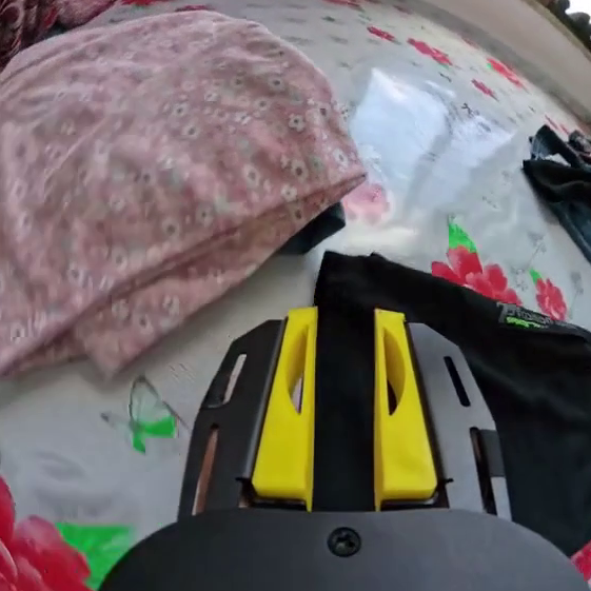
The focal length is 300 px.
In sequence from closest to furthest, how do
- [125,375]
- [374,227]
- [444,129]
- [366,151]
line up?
[125,375]
[374,227]
[366,151]
[444,129]

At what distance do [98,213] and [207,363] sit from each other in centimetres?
12.8

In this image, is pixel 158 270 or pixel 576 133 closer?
pixel 158 270

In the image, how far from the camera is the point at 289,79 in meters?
0.190

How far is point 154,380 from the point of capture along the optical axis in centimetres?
20.1

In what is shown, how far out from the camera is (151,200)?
0.578 feet

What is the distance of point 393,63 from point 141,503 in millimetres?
794

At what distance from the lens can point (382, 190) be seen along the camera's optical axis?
1.069ft

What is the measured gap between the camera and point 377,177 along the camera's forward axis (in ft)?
1.094

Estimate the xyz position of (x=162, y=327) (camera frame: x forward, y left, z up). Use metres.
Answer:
(0.186, 0.087, -0.019)

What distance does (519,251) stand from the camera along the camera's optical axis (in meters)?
0.348

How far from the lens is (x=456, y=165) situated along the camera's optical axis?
39.2 centimetres

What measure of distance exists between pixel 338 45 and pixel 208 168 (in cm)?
54.3

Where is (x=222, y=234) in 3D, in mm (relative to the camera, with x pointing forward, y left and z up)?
(190, 48, 39)

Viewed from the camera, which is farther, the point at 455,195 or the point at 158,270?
the point at 455,195

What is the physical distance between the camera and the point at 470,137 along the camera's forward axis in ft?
1.473

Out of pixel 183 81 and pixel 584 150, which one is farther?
pixel 584 150

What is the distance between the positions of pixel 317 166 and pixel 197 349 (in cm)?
15.6

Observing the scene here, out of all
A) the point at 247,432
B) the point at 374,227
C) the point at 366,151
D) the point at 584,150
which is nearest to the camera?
the point at 247,432

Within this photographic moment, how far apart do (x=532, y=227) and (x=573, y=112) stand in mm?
1868

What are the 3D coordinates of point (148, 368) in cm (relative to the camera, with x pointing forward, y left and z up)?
(20.3, 11.0, -5.1)

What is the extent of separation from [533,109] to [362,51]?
75.3cm

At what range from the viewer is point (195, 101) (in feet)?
0.630
